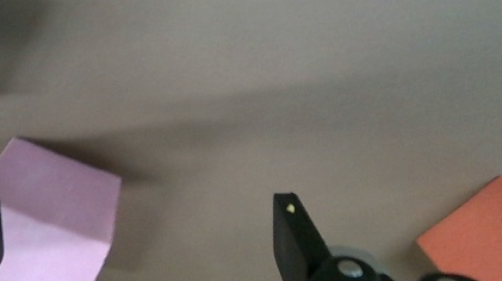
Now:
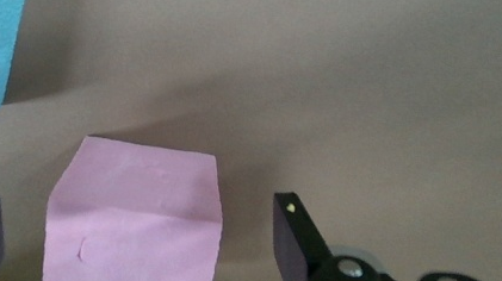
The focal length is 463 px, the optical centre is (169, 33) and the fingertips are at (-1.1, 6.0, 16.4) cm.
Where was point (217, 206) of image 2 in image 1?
[110, 227]
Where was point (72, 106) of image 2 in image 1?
[7, 108]
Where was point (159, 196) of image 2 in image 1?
[64, 209]
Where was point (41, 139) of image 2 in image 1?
out of view
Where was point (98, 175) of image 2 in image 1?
[16, 179]
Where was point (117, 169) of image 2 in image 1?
[34, 177]
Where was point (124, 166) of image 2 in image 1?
[40, 174]
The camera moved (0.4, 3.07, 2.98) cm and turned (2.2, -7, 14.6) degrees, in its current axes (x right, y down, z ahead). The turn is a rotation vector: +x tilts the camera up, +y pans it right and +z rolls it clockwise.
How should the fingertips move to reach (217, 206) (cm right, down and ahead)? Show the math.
Match in image 1: (110, 227)
Lens distortion: small
With the camera's turn undone = (110, 227) rotated by (-2.2, 7, -14.6) degrees = (220, 249)
Parallax in y = 249 - 206 = 43 px
Pixels from centre = 249 - 33 = 216 px
Depth = (focal length * move down - pixels from centre * move ahead) / parallax = (463 * 3.07 - 216 * 2.98) / 43 = (1421.41 - 643.68) / 43 = 777.73 / 43 = 18.1 cm
Right of the camera = (x - centre x) * depth / focal length = (217 - 169) * 18.1 / 463 = 1.9 cm
Down from the camera = (y - centre y) * depth / focal length = (206 - 33) * 18.1 / 463 = 6.8 cm
From the fingertips = (right, down, depth) - fingertips = (1.9, 6.8, 18.1) - (-1.1, 6.0, 16.4) = (3.0, 0.8, 1.7) cm
Is that point where the fingertips would close? maybe
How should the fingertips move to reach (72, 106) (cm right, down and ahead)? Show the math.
Match in image 1: (7, 108)
Lens distortion: small
With the camera's turn undone = (7, 108) rotated by (-2.2, 7, -14.6) degrees = (92, 154)
Parallax in y = 154 - 106 = 48 px
Pixels from centre = 154 - 33 = 121 px
Depth = (focal length * move down - pixels from centre * move ahead) / parallax = (463 * 3.07 - 121 * 2.98) / 48 = (1421.41 - 360.58) / 48 = 1060.83 / 48 = 22.1 cm
Right of the camera = (x - centre x) * depth / focal length = (72 - 169) * 22.1 / 463 = -4.6 cm
Down from the camera = (y - centre y) * depth / focal length = (106 - 33) * 22.1 / 463 = 3.5 cm
From the fingertips = (right, down, depth) - fingertips = (-4.6, 3.5, 22.1) - (-1.1, 6.0, 16.4) = (-3.5, -2.5, 5.7) cm
Is that point where the fingertips would close? no
